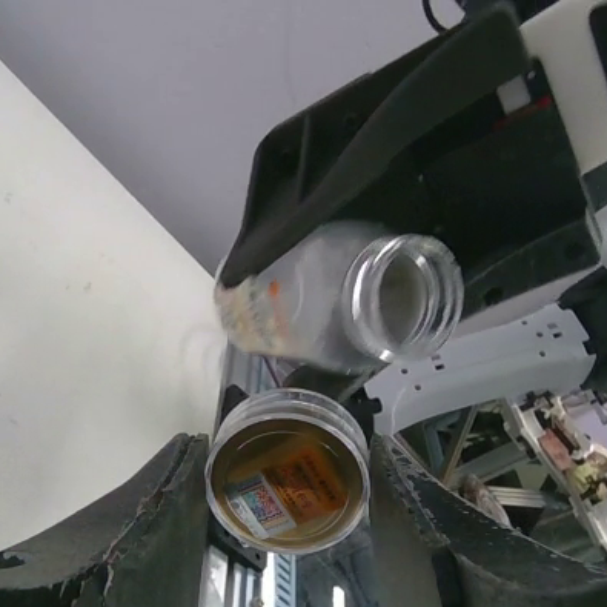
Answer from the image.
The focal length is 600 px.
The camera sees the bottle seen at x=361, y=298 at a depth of 0.176 m.
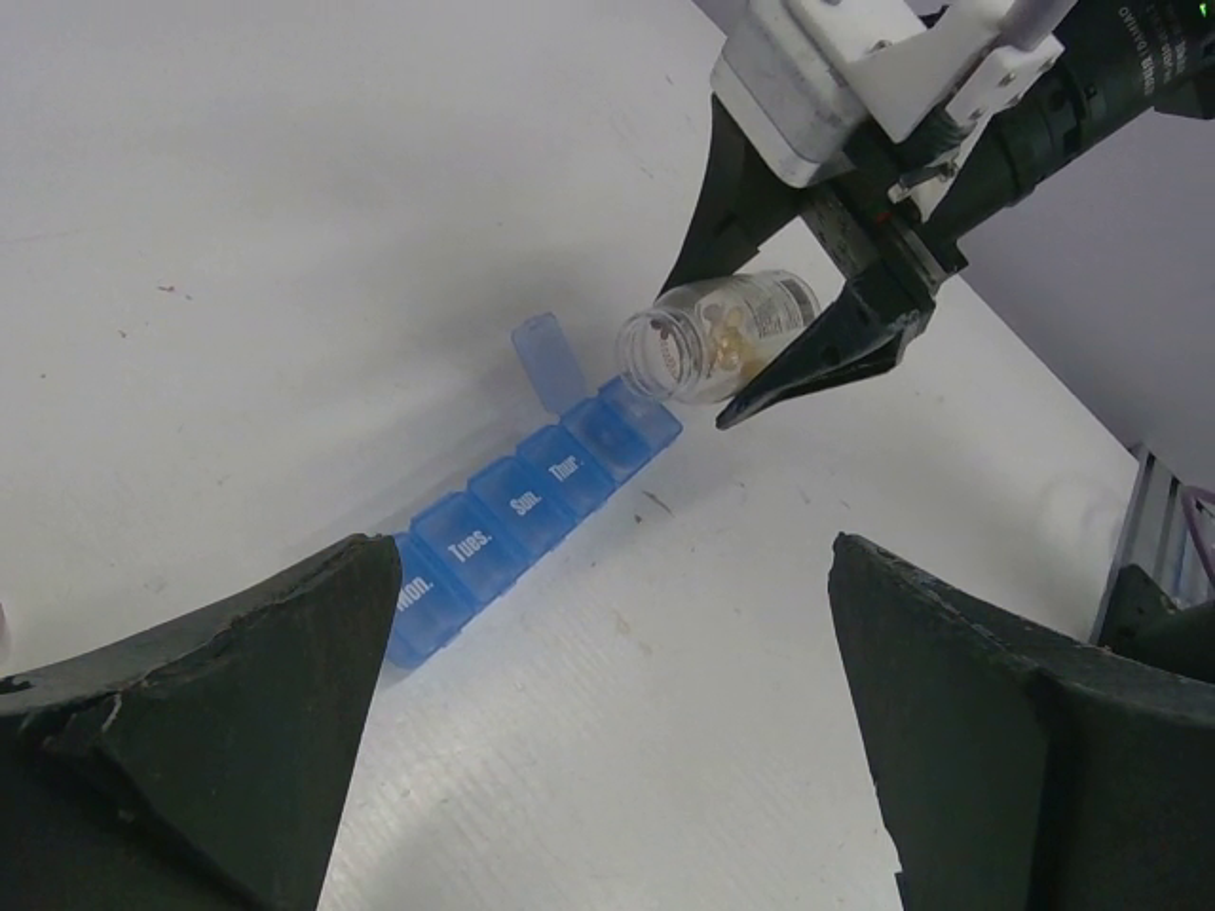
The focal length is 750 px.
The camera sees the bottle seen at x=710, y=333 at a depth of 0.291 m.
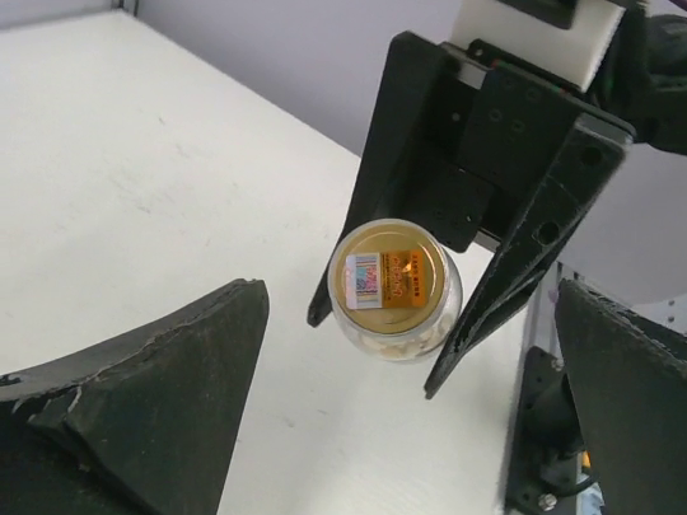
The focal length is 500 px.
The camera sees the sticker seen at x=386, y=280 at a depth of 0.161 m.
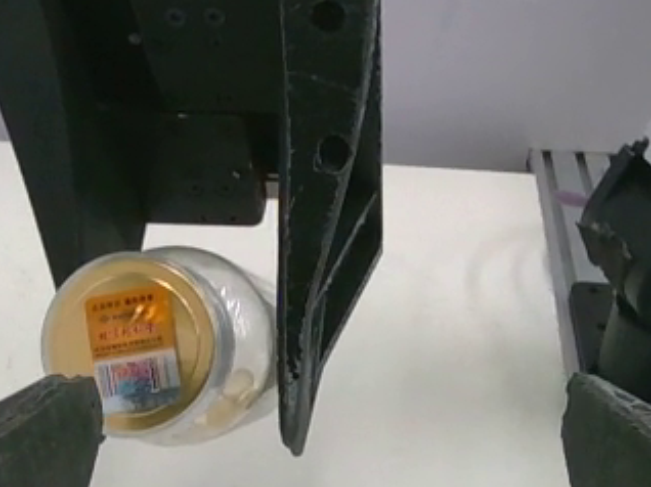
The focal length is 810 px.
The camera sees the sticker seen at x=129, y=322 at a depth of 0.170 m.
